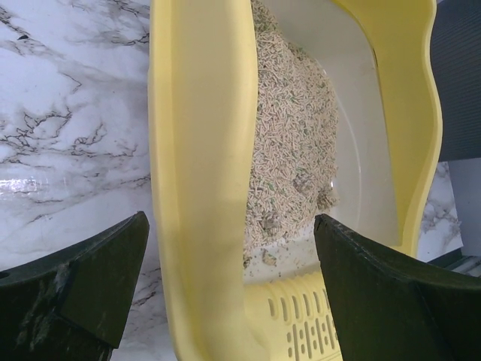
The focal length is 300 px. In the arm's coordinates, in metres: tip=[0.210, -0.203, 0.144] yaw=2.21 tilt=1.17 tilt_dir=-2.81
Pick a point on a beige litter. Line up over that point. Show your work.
Beige litter: at (293, 172)
Going straight down, the gripper lands at: (210, 223)
Offset right in the picture ≈ 0.159 m
Offset up in the picture ≈ 0.068 m
Picture right, in the arm's axes = (cos(yaw), sin(yaw)) = (cos(2.21), sin(2.21)) = (-0.597, 0.803)
Picture up, in the arm's axes = (-sin(yaw), cos(yaw)) = (-0.803, -0.597)
Move = offset right × picture right + offset up × picture up = 0.159 × (-0.597, 0.803) + 0.068 × (-0.803, -0.597) = (-0.150, 0.087) m
Target = tip + move = (0.210, -0.203) + (-0.150, 0.087) = (0.060, -0.116) m
Length of the move = √((-0.150)² + 0.087²) = 0.173 m
Lined up to begin with (within 0.02 m)? 0.173 ≥ 0.02, so no
